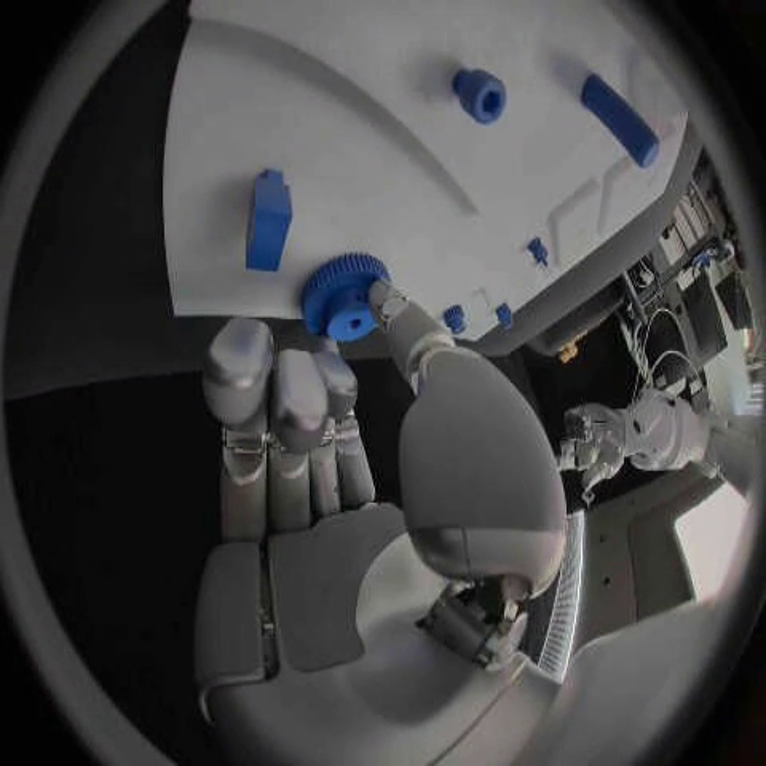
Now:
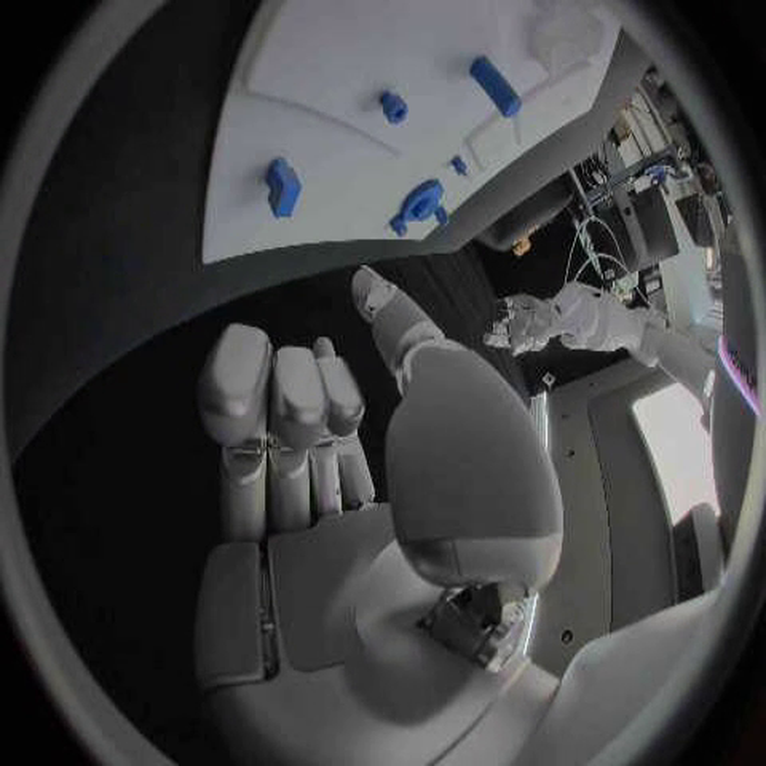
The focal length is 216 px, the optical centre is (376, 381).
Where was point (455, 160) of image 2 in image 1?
[534, 243]
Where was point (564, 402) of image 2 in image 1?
[602, 523]
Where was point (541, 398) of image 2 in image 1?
[579, 517]
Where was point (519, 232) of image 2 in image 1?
[568, 336]
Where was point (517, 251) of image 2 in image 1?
[564, 357]
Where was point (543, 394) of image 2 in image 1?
[580, 513]
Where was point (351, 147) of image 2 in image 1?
[400, 181]
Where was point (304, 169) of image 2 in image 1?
[319, 203]
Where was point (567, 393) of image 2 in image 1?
[606, 512]
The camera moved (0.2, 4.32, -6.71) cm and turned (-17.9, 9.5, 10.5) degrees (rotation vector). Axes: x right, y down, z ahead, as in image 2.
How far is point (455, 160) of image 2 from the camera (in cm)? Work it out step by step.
Same point in image 1: (534, 243)
Lens distortion: too large to triangulate
Depth ≈ 19.0 cm
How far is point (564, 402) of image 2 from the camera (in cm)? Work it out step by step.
Same point in image 1: (602, 523)
Lens distortion: too large to triangulate
Depth ≈ 182.4 cm
